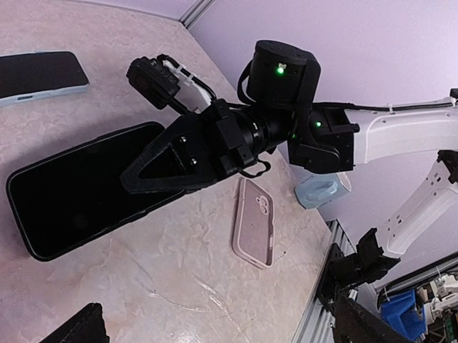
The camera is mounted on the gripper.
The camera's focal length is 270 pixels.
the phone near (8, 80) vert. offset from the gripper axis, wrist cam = up 0.09 m
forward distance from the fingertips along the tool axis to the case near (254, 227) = 0.29 m
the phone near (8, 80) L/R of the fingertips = left
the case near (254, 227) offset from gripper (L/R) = right 0.06 m
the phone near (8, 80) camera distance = 0.23 m
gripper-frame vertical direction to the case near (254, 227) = down
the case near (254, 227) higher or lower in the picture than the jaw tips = higher
